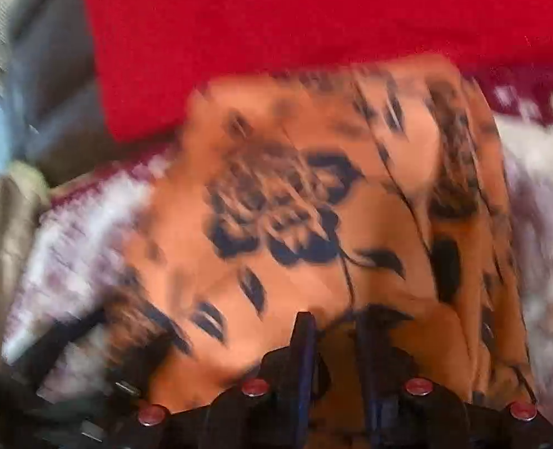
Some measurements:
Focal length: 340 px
Query: What's the depth of the spot at pixel <379, 404> in this frame? (in cm) Round it. Number only.
Result: 7
Query: Is the spot at pixel <457, 130> more than 34 centimeters from where the picture was taken? True or false?
Result: false
Query: Checking: how far is the spot at pixel <416, 425> from my camera right now? (in cm) Round it. Number only.
Result: 7
Query: If you stretched a string from the spot at pixel <457, 130> straight to the spot at pixel <395, 10>, how long would it be? (in cm) Round it. Number only.
Result: 18
Query: between the spot at pixel <292, 13> and the spot at pixel <408, 200> which is further from camera
Result: spot at pixel <292, 13>
Query: Taking depth into account, what's the distance between the spot at pixel <408, 200> and the spot at pixel <377, 283>? (in cm) Round it. Number only.
Result: 4
